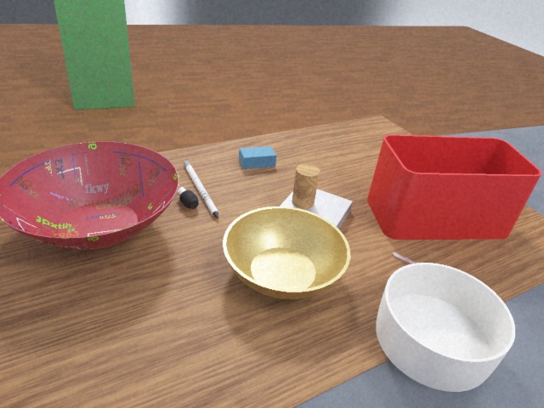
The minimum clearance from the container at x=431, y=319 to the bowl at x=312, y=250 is 0.039 m.
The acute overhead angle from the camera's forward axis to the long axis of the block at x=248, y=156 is 69 deg.
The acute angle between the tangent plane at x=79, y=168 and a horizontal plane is 49 deg.
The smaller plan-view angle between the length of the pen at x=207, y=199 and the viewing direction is 29 deg.
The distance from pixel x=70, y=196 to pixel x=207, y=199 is 0.156 m.
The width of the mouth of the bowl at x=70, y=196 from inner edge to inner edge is 0.175 m.
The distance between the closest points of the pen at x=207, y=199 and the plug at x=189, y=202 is 0.009 m.
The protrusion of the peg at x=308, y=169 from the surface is 0.047 m.
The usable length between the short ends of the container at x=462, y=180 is 0.159 m.
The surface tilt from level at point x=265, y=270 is 0 deg.
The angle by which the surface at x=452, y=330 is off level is 0 deg.
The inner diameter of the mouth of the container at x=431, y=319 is 0.103 m.
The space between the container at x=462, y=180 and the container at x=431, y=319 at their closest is 0.086 m.
